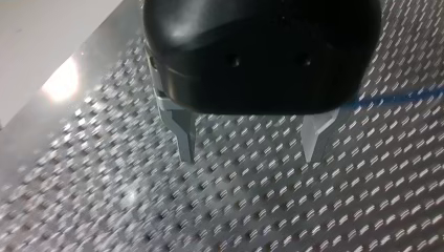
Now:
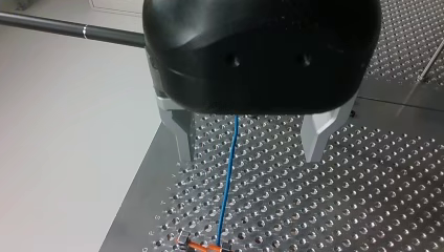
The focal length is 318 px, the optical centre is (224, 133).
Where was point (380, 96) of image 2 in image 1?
out of view
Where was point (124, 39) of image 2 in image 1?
out of view
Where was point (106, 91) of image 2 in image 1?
out of view
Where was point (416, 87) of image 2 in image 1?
out of view
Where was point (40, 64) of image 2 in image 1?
out of view
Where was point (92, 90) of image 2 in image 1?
out of view
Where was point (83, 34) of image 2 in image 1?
out of view
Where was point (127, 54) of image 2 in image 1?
out of view
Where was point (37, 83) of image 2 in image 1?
out of view
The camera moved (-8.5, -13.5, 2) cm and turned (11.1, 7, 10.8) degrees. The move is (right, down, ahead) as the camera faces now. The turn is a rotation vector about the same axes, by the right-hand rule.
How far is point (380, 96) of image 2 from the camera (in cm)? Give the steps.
Match in image 1: out of view, so can't triangulate
Depth ≈ 53.5 cm
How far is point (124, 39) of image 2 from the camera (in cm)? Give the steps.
Match in image 1: out of view, so can't triangulate
Depth ≈ 67.4 cm
